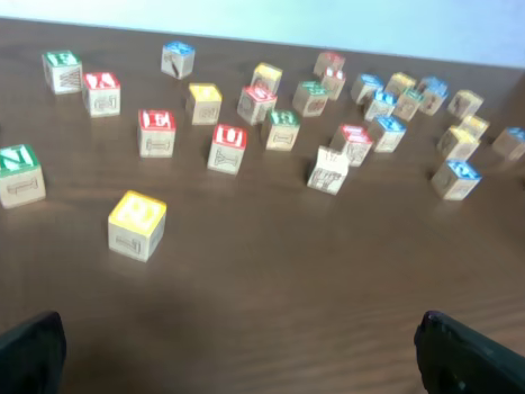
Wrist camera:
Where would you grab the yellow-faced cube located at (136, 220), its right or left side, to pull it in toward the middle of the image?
right

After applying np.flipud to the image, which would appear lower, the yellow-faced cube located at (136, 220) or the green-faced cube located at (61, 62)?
the green-faced cube

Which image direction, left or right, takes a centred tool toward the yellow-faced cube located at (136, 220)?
left

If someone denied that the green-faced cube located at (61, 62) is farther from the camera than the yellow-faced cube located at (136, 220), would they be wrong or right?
wrong

